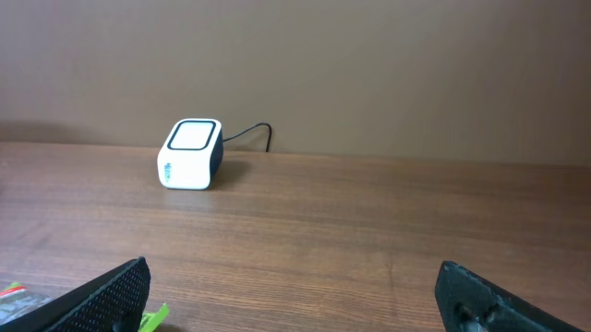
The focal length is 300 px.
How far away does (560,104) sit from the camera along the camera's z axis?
0.535 metres

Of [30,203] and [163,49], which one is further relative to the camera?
[163,49]

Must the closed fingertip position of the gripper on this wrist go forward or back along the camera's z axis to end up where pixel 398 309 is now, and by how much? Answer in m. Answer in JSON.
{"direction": "forward", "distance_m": 0.197}

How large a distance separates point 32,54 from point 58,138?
18.9cm

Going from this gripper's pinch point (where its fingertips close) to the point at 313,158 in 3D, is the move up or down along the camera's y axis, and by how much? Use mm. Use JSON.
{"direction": "up", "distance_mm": 49}

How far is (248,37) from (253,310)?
1.511 ft

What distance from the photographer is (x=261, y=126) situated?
0.627 metres

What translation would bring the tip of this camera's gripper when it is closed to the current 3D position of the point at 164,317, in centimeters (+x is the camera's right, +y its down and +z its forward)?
(-11.6, 10.4, 17.6)

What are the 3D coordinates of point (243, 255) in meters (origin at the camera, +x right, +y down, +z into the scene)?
(-0.059, 0.109, 0.359)

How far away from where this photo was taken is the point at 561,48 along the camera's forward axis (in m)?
0.497

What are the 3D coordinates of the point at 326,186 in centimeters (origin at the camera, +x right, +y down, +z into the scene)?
(5.7, 3.7, 50.7)

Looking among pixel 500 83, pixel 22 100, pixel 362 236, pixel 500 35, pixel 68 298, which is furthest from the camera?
pixel 22 100

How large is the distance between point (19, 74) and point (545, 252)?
0.990 metres

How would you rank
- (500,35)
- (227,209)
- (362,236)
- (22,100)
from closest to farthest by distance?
1. (362,236)
2. (227,209)
3. (500,35)
4. (22,100)

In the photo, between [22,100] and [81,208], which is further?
[22,100]

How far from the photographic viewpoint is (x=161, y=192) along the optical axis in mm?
495

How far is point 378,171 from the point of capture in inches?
21.87

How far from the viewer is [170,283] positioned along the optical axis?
32.2 centimetres

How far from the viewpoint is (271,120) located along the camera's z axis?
2.029ft

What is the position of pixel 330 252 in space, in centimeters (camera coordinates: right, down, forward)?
(4.6, 10.6, 36.5)

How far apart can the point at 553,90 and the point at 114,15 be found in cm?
81.5

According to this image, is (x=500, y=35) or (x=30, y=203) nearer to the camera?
(x=30, y=203)

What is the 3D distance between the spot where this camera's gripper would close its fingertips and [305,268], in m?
0.260

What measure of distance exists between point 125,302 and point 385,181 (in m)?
0.488

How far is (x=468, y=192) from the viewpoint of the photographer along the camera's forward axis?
49.0 cm

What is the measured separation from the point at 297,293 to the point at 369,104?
394 mm

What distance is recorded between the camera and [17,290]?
312 mm
